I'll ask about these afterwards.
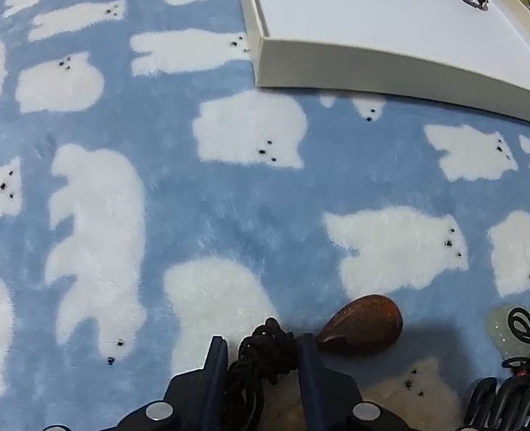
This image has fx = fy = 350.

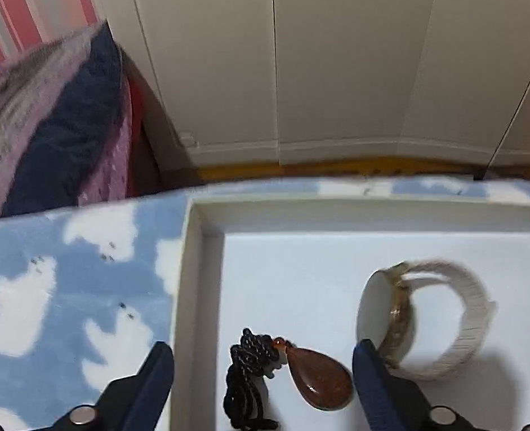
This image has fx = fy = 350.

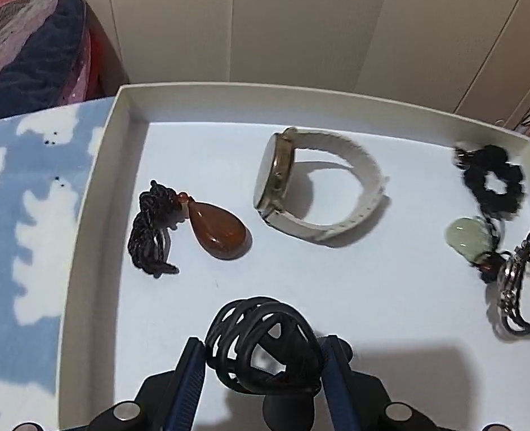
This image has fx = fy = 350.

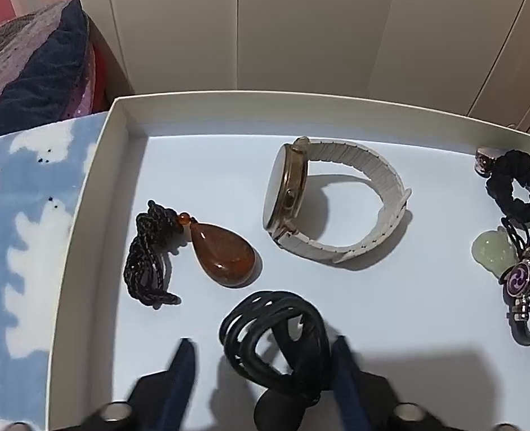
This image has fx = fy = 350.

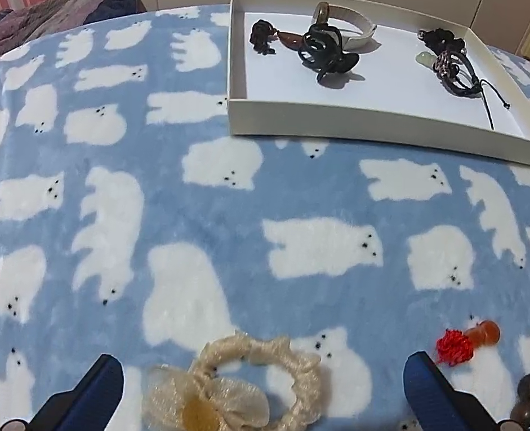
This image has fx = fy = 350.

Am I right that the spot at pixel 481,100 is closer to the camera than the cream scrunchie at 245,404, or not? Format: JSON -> {"answer": false}
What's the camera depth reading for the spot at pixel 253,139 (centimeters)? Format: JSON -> {"answer_cm": 26.0}
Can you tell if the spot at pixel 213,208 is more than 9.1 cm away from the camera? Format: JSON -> {"answer": true}
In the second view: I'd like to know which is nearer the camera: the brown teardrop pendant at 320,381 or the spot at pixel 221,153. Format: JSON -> {"answer": "brown teardrop pendant at 320,381"}
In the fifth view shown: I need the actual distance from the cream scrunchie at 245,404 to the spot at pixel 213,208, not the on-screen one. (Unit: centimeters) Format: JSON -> {"answer_cm": 12.6}
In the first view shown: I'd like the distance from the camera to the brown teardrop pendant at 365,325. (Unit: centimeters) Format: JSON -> {"answer_cm": 12.9}
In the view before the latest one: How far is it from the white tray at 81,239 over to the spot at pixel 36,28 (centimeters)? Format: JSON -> {"answer_cm": 107.7}
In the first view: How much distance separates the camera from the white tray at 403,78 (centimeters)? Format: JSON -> {"answer_cm": 17.6}
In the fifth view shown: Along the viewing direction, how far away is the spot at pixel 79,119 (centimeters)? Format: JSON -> {"answer_cm": 26.4}
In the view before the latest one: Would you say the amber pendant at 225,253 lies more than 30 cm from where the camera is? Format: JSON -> {"answer": false}
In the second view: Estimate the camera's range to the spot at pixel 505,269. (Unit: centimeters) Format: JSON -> {"answer_cm": 18.6}
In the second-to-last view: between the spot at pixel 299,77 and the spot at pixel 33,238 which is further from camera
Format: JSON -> {"answer": "spot at pixel 299,77"}
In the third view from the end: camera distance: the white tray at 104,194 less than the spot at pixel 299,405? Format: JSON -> {"answer": false}
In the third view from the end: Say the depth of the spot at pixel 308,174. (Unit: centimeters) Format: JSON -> {"answer_cm": 21.7}
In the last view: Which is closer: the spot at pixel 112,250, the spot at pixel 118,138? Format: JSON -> {"answer": "spot at pixel 112,250"}
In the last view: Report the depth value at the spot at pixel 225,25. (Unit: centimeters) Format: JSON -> {"answer_cm": 36.0}
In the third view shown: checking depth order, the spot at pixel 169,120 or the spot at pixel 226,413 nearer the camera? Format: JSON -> {"answer": "spot at pixel 226,413"}
